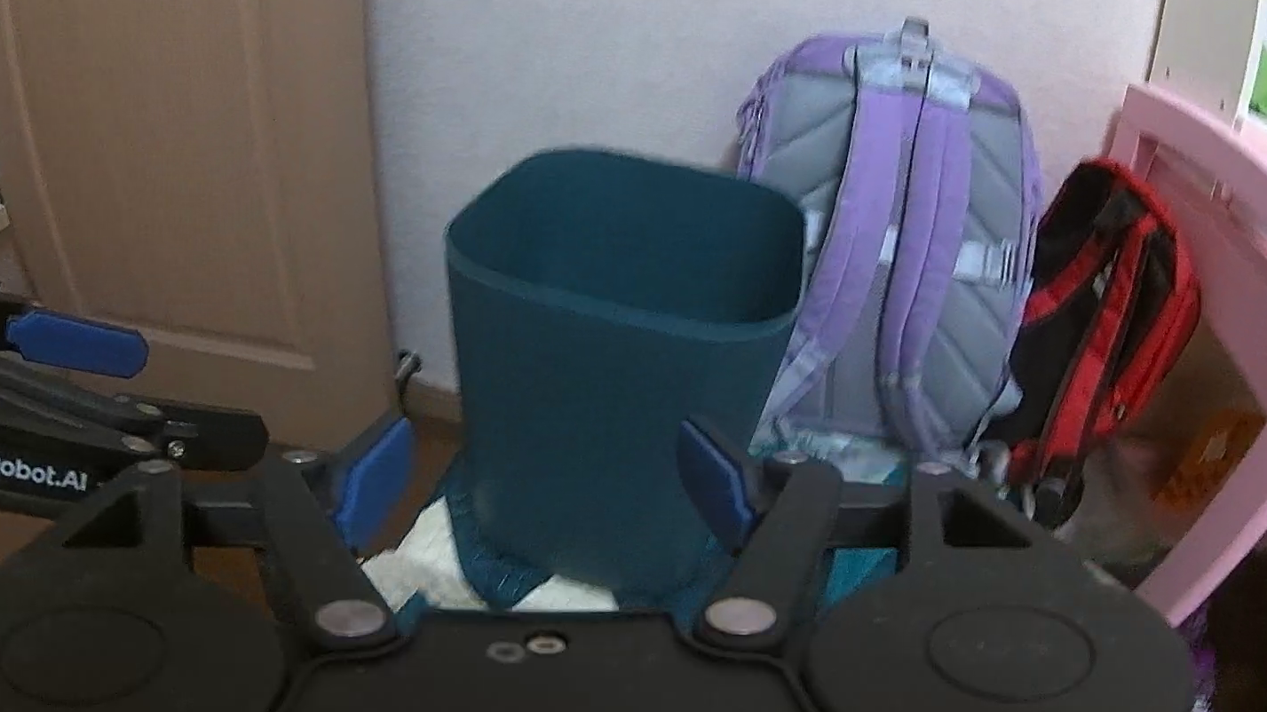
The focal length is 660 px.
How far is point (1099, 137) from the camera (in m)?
0.585
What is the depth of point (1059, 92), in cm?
58.6
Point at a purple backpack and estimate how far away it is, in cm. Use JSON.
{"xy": [905, 151], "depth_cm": 57.9}
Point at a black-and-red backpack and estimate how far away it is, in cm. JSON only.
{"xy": [1112, 312], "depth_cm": 47.1}
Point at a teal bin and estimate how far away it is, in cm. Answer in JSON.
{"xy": [584, 336], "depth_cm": 34.6}
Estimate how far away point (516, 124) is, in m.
0.852
